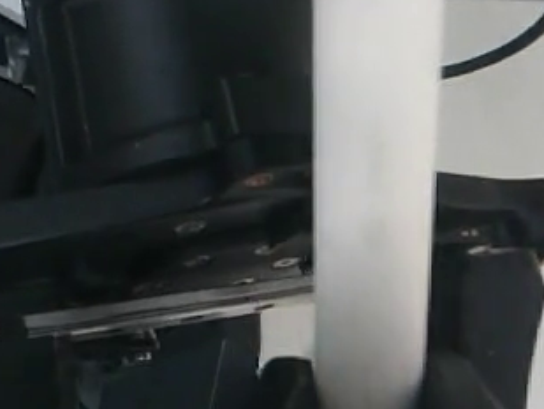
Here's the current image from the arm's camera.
[INFO] the point at [314, 408] camera range: 10.3 centimeters
[INFO] depth to the point at [226, 0]: 14.7 centimeters
[INFO] the point at [340, 275] depth (from camera): 9.8 centimeters
[INFO] depth margin the point at [520, 66] over the point at [331, 383]: 30.7 centimeters
[INFO] the point at [381, 83] camera distance: 9.1 centimeters
[INFO] the point at [176, 92] observed depth: 14.3 centimeters
